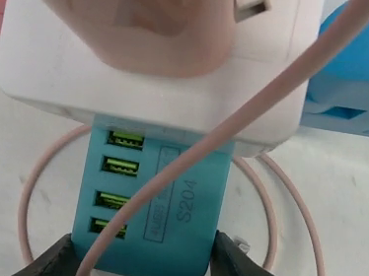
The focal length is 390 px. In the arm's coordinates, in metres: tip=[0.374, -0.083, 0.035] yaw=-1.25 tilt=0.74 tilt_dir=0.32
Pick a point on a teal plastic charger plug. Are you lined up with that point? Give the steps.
Teal plastic charger plug: at (173, 203)
Going straight down, the gripper lands at: (147, 240)
Gap right in the picture ≈ 0.009 m
Gap up in the picture ≈ 0.017 m
Picture right, in the arm's axes = (cos(yaw), sin(yaw)) = (cos(-1.25), sin(-1.25)) = (0.315, -0.949)
Picture up, in the arm's axes = (-sin(yaw), cos(yaw)) = (0.949, 0.315)
Move = gap right * picture right + gap up * picture up = 0.009 * (0.315, -0.949) + 0.017 * (0.949, 0.315) = (0.019, -0.003) m
Target = tip + move = (0.374, -0.083) + (0.019, -0.003) = (0.393, -0.086) m
Length of the move = sqrt(0.019^2 + (-0.003)^2) = 0.019 m
Lined up (within 0.02 m)? 0.019 < 0.02, so yes
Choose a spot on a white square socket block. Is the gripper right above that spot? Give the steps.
White square socket block: at (45, 65)
Going straight down, the gripper lands at: (147, 240)
Gap right in the picture ≈ -0.024 m
Gap up in the picture ≈ 0.057 m
Picture right, in the arm's axes = (cos(yaw), sin(yaw)) = (cos(-1.25), sin(-1.25)) = (0.315, -0.949)
Picture up, in the arm's axes = (-sin(yaw), cos(yaw)) = (0.949, 0.315)
Move = gap right * picture right + gap up * picture up = -0.024 * (0.315, -0.949) + 0.057 * (0.949, 0.315) = (0.047, 0.041) m
Target = tip + move = (0.374, -0.083) + (0.047, 0.041) = (0.421, -0.042) m
Length of the move = sqrt(0.047^2 + 0.041^2) = 0.062 m
Lined up (within 0.02 m)? 0.062 >= 0.02, so no
